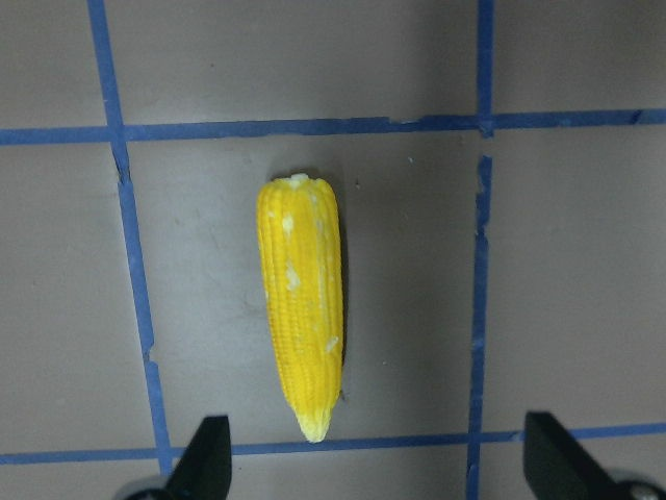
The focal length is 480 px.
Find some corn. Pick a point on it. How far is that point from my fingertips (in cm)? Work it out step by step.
Where the fingertips would meet: at (373, 425), depth ~ 16.0 cm
Corn: at (297, 208), depth ~ 27.6 cm
Forward = object depth - fingertip depth = 27.6 - 16.0 = 11.6 cm
Right of the fingertips ~ -3.5 cm
Down from the fingertips ~ -8.2 cm
Distance = sqrt(forward**2 + right**2 + down**2) = sqrt(11.6**2 + (-3.5)**2 + (-8.2)**2) = 14.6 cm
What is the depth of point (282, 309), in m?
0.29
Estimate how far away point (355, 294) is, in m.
0.34
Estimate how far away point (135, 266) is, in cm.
33.0
